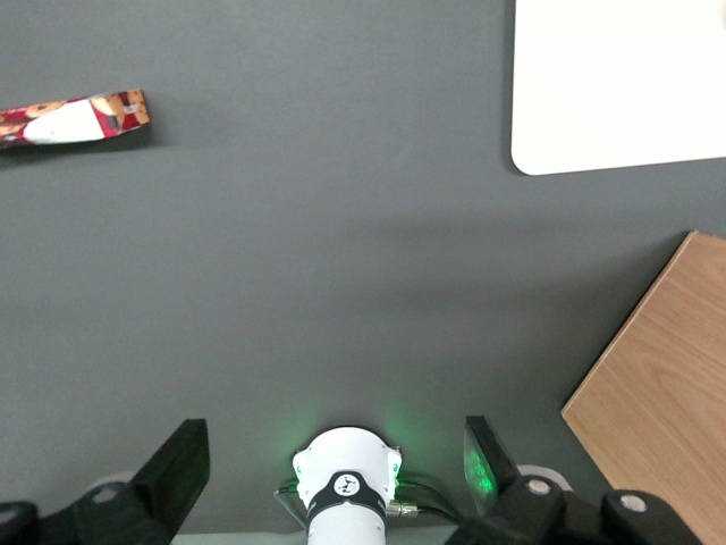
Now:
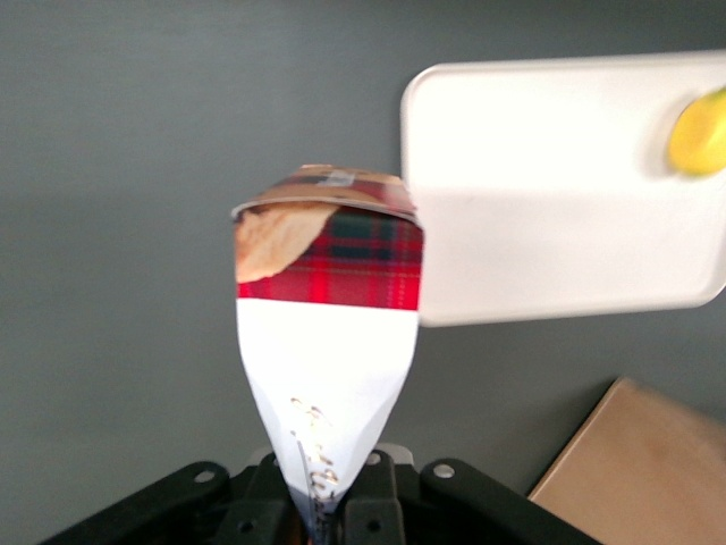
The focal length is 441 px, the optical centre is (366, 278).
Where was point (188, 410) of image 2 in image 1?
[317, 263]
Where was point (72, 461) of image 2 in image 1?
[218, 310]
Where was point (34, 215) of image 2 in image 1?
[207, 81]
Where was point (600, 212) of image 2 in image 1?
[682, 69]
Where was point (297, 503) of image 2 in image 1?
on the gripper
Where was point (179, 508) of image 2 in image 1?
on the gripper
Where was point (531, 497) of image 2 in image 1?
[609, 349]
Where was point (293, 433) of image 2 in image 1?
moved
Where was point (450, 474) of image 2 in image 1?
on the gripper
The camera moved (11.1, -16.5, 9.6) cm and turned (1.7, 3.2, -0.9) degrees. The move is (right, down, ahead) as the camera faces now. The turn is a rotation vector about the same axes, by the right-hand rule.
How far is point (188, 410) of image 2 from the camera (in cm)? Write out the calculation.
Match in image 1: (317, 263)
Lens distortion: small
Corrected for the turn = (317, 263) rotated by (-1.7, -3.2, 0.9) degrees = (292, 275)
Parallax in y = 275 − 410 = -135 px
Pixels from centre = 275 − 278 = -3 px
Depth = (focal length × move down − pixels from centre × move ahead) / parallax = (441 × (-16.5) − (-3) × 9.6) / (-135) = (-7276.5 − (-28.8)) / (-135) = -7247.7 / (-135) = 53.7 cm
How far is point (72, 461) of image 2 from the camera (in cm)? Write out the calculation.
Match in image 1: (218, 310)
Lens distortion: small
Corrected for the turn = (218, 310) rotated by (-1.7, -3.2, 0.9) degrees = (189, 321)
Parallax in y = 321 − 461 = -140 px
Pixels from centre = 321 − 278 = 43 px
Depth = (focal length × move down − pixels from centre × move ahead) / parallax = (441 × (-16.5) − 43 × 9.6) / (-140) = (-7276.5 − 412.8) / (-140) = -7689.3 / (-140) = 54.9 cm
